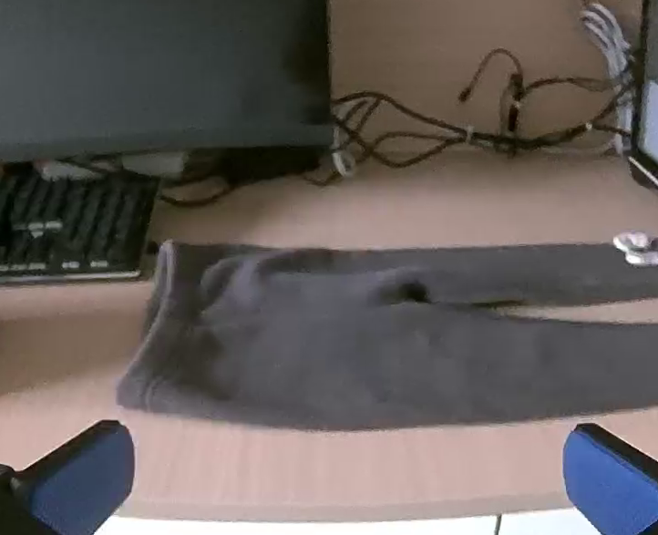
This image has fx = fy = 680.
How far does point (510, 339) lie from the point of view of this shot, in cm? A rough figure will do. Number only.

48

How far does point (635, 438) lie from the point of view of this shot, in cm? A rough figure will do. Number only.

39

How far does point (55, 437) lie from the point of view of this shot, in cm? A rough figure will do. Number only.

41

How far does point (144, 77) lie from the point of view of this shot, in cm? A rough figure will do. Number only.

61

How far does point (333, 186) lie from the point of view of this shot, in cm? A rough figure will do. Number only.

77

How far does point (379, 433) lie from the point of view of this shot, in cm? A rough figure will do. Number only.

41

